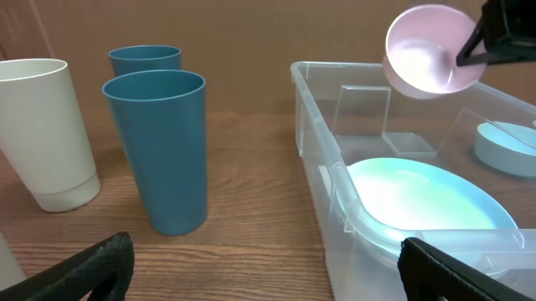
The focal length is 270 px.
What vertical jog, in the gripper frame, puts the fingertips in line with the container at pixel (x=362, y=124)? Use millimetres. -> 100mm down
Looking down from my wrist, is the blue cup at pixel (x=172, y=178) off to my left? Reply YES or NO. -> YES
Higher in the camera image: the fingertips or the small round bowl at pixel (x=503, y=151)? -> The small round bowl at pixel (x=503, y=151)
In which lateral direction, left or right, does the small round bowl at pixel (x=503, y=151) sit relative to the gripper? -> Right
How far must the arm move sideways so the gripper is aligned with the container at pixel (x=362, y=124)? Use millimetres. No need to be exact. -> 168mm to the right
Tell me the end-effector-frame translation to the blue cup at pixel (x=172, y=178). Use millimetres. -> 92mm to the left, 65mm down, 150mm forward
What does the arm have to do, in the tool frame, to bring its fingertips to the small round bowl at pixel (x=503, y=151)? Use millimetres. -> 279mm to the right, 69mm down, 217mm forward
